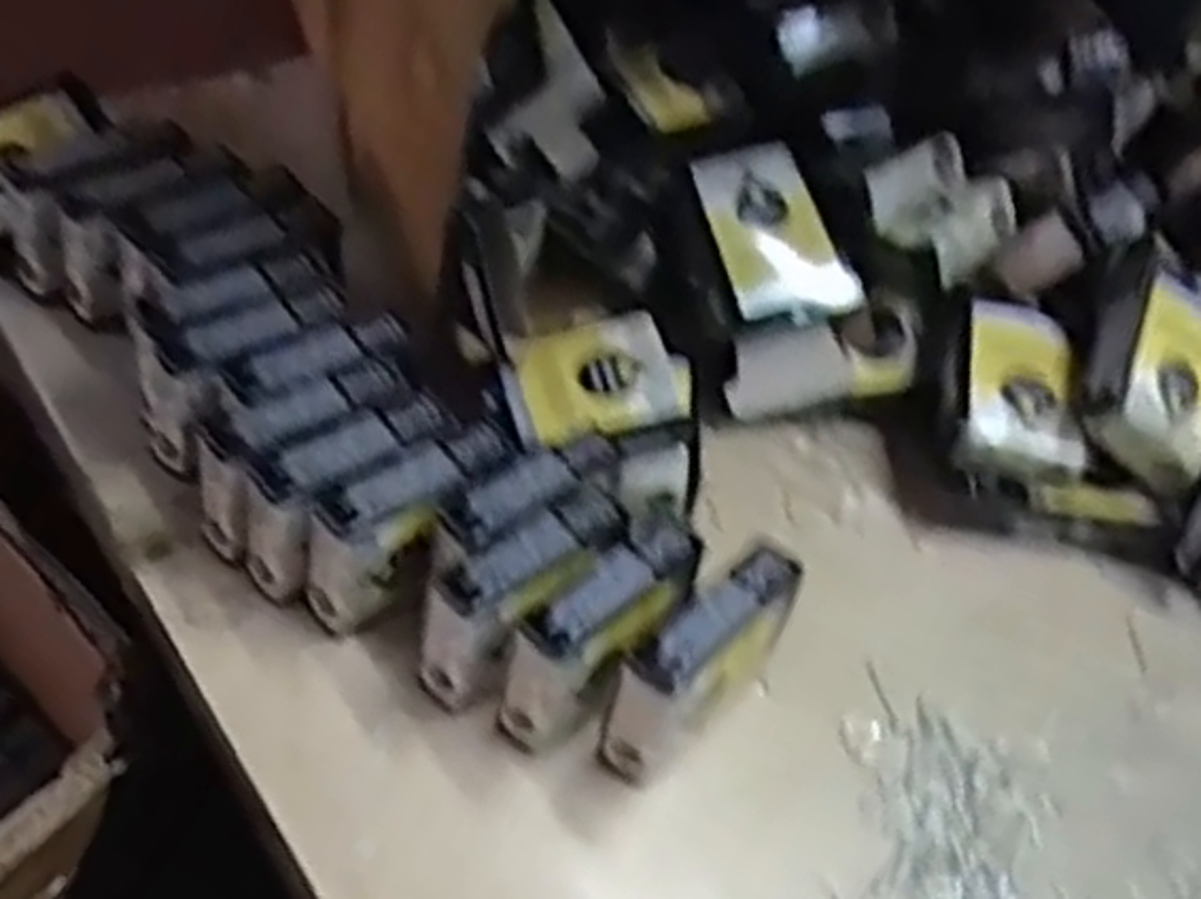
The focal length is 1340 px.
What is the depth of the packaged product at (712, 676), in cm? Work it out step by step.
Edge pixels: (599, 762), (801, 563)
True span ≈ 9.3 cm
Apparent span = √((801 - 599)² + (762 - 563)²) = 284 px
Distance from the camera = focal length × true span / apparent span = 1340 × 9.3 / 284 = 43.9 cm
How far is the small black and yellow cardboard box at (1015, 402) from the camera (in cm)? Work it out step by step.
Edge pixels: (1015, 304), (1017, 482)
True span ≈ 7.0 cm
Apparent span = √((1017 - 1015)² + (482 - 304)²) = 178 px
Distance from the camera = focal length × true span / apparent span = 1340 × 7.0 / 178 = 52.7 cm
